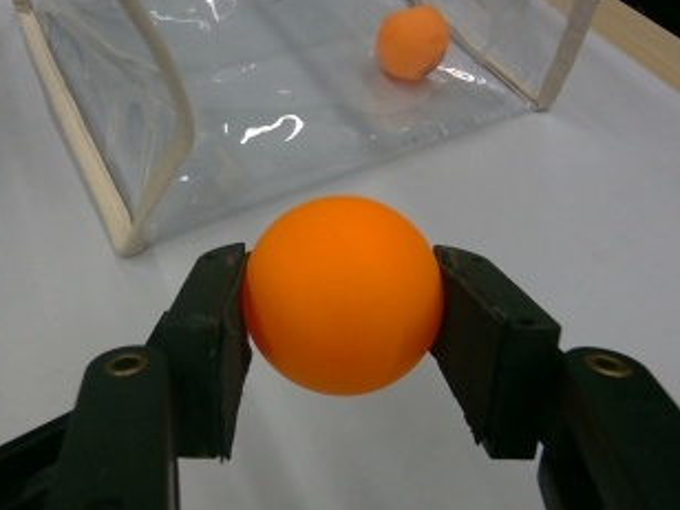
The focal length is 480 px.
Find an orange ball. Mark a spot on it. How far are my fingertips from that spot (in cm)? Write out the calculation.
Where the fingertips would meet: pixel (337, 292), depth ≈ 11.2 cm
Orange ball: pixel (411, 40), depth ≈ 25.8 cm
Ahead = object depth - fingertip depth = 25.8 - 11.2 = 14.6 cm
Right of the fingertips ≈ 5.2 cm
Down from the fingertips ≈ -12.5 cm
Distance = √(ahead² + right² + down²) = √(14.6² + 5.2² + (-12.5)²) = 19.9 cm
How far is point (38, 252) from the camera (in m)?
0.203
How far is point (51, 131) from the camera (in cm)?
24.4
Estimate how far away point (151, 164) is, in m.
0.236
